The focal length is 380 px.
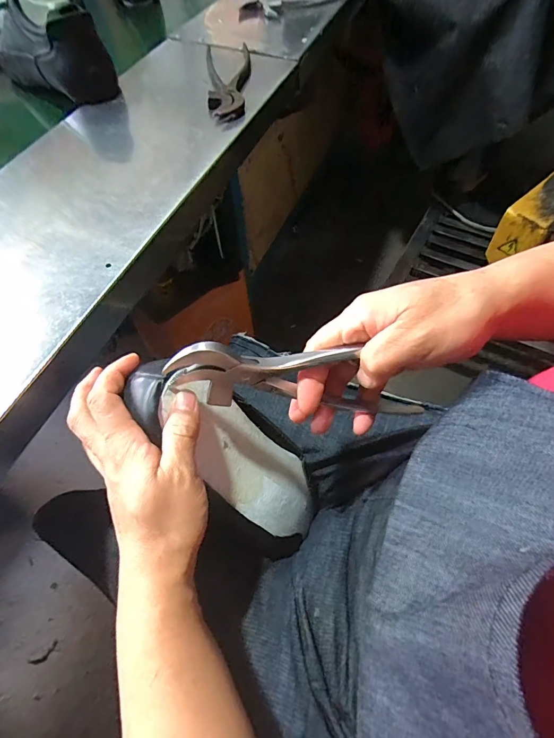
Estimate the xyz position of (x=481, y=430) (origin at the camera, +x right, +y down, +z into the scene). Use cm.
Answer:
(11.2, 3.4, 20.9)

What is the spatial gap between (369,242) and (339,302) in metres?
0.260

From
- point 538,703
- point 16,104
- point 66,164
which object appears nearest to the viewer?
point 538,703

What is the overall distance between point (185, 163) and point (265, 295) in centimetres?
74.4

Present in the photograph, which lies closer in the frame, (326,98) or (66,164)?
(66,164)

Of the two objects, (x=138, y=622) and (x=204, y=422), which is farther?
(x=204, y=422)

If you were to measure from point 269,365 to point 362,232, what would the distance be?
4.058 ft

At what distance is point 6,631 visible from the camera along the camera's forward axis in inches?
31.39

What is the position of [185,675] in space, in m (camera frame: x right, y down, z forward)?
(-0.050, 0.167, 0.208)

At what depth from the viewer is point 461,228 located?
1.041 m

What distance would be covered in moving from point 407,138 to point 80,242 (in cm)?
96.1

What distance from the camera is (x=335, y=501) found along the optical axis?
1.315 ft

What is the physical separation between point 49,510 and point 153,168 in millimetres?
449

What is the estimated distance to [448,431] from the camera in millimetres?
227

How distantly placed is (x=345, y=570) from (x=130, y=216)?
393 millimetres

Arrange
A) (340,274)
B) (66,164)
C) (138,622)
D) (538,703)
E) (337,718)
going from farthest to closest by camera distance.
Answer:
1. (340,274)
2. (66,164)
3. (337,718)
4. (138,622)
5. (538,703)

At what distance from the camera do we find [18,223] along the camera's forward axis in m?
0.382

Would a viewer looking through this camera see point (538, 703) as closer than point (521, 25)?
Yes

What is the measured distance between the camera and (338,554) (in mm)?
326

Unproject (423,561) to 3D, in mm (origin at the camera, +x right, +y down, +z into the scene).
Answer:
(71, 94, 185)

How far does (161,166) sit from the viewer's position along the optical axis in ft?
1.434

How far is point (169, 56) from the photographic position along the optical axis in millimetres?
559

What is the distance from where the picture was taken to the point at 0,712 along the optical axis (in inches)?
28.72
